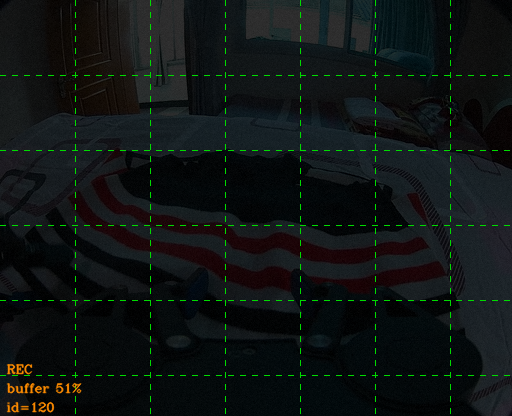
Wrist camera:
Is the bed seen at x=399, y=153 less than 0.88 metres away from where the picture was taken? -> Yes.
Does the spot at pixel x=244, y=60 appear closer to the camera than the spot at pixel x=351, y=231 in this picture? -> No.
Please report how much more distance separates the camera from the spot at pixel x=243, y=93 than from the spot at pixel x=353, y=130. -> 0.54 metres.
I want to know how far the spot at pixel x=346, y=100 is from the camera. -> 1.34 metres.
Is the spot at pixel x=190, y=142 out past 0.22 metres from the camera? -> Yes.
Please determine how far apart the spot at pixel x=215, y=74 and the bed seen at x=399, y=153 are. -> 1.65 metres.
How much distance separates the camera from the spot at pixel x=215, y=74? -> 1.59 metres.
